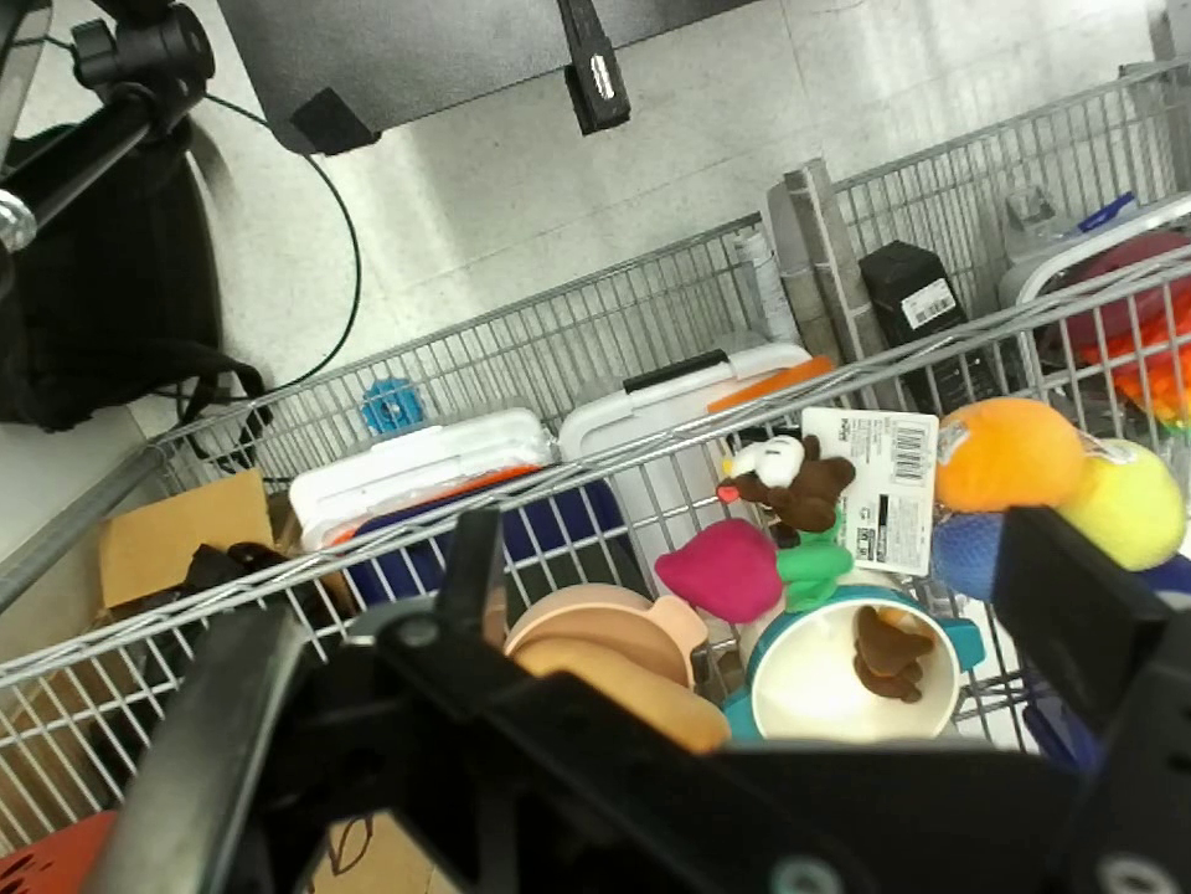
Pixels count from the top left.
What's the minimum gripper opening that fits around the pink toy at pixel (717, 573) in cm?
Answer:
approx. 6.4 cm
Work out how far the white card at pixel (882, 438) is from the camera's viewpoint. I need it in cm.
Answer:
approx. 52.9 cm
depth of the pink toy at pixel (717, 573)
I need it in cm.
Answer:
approx. 54.6 cm
